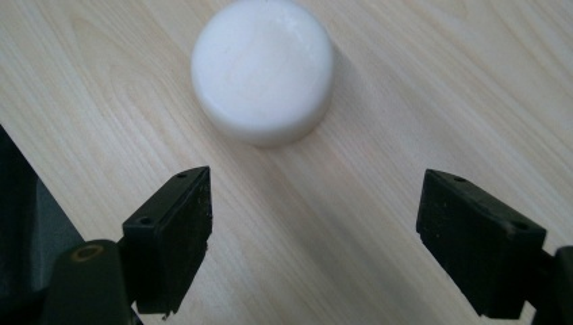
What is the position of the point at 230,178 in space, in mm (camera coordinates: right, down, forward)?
(-29, 8, 156)

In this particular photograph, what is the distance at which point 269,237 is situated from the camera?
0.152 m

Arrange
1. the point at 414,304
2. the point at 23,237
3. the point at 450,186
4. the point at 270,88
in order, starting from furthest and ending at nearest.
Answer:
the point at 23,237 > the point at 414,304 > the point at 270,88 > the point at 450,186

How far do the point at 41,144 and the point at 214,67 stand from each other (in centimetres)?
11.5

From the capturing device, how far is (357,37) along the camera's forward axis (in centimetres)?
15.9

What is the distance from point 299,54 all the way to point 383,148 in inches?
2.60

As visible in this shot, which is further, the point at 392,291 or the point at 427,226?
the point at 392,291

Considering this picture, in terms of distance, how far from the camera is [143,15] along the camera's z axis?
0.165 m

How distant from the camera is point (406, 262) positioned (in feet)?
0.489

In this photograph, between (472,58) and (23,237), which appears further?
(23,237)

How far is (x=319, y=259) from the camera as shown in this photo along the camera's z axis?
0.494ft

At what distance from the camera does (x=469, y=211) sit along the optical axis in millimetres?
74

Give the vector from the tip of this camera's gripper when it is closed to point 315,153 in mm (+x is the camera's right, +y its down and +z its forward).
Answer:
(7, -13, 43)

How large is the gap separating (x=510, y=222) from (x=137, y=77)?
175 millimetres

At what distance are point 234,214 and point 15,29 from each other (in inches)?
6.48

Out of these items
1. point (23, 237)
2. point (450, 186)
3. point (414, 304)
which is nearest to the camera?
point (450, 186)

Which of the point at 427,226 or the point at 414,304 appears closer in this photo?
the point at 427,226

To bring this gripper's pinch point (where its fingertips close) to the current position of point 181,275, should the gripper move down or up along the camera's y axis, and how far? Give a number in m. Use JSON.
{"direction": "down", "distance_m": 0.021}

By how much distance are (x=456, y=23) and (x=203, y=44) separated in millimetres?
133

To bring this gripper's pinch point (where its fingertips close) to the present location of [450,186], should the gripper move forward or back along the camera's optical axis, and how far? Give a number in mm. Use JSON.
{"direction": "back", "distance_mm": 30}

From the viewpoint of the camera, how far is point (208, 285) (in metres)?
0.152

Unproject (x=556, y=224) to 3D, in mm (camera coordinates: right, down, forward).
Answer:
(137, 31, 148)

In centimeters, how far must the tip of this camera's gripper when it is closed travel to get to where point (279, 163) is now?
4.5

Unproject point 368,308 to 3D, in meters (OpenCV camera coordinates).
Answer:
(0.042, 0.073, 0.148)

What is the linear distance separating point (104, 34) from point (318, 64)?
0.417 ft

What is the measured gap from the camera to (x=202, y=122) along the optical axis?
15.9cm

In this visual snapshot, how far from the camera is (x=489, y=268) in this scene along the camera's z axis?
0.067 meters
